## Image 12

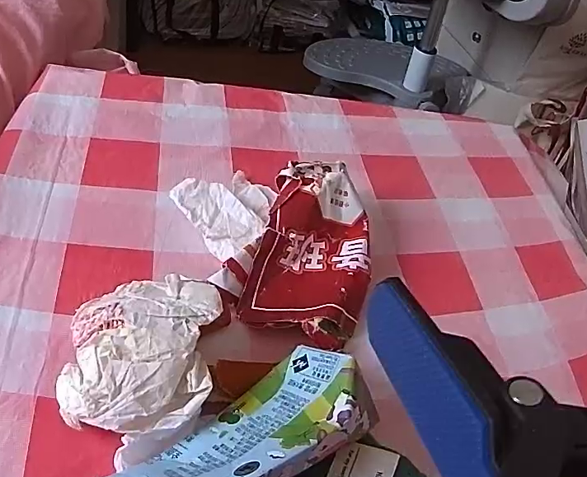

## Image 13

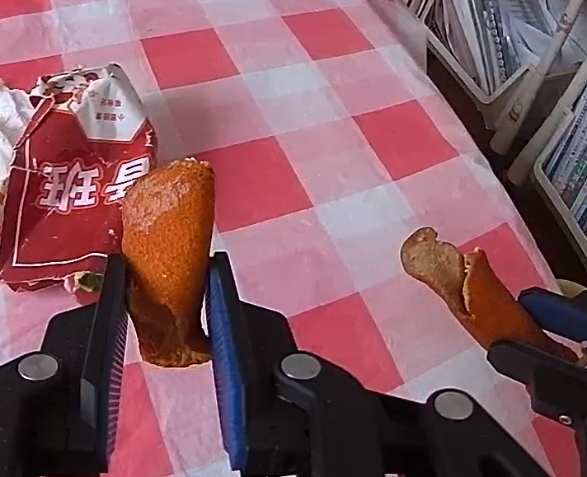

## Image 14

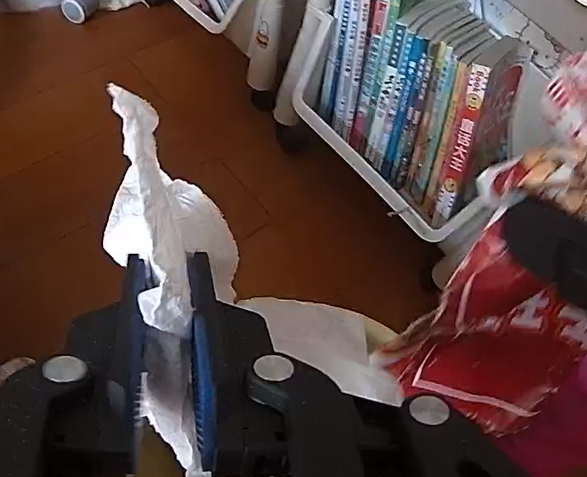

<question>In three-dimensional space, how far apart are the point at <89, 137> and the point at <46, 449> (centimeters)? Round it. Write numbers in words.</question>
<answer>sixty-six centimetres</answer>
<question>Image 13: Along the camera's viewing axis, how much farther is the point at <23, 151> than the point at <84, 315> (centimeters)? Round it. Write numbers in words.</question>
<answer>thirteen centimetres</answer>
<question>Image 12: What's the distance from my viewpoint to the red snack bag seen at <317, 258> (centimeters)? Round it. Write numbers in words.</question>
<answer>thirty-three centimetres</answer>
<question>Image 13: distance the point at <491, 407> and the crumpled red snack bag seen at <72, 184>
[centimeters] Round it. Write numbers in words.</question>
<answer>twenty-four centimetres</answer>
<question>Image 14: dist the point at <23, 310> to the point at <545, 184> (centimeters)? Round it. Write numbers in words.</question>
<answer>fifty-five centimetres</answer>
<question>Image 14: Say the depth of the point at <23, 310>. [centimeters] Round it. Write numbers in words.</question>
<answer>fifty-two centimetres</answer>
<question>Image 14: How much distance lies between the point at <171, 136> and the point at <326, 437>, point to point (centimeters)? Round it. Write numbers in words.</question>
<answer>sixty-seven centimetres</answer>
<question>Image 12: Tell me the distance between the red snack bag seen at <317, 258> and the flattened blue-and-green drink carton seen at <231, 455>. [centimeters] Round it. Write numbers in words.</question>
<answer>fifteen centimetres</answer>
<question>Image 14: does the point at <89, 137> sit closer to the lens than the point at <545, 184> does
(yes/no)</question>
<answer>no</answer>
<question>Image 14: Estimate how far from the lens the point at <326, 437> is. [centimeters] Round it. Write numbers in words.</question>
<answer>seven centimetres</answer>
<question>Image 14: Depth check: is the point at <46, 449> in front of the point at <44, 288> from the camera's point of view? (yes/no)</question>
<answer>yes</answer>
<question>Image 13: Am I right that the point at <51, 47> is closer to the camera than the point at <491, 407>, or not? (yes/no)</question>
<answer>no</answer>
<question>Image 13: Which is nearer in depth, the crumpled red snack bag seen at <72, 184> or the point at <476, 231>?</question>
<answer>the crumpled red snack bag seen at <72, 184></answer>
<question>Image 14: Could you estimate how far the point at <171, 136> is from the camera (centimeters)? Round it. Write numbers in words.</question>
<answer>sixty-nine centimetres</answer>
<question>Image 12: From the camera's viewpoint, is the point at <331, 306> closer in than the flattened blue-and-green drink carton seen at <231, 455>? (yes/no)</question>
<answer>no</answer>
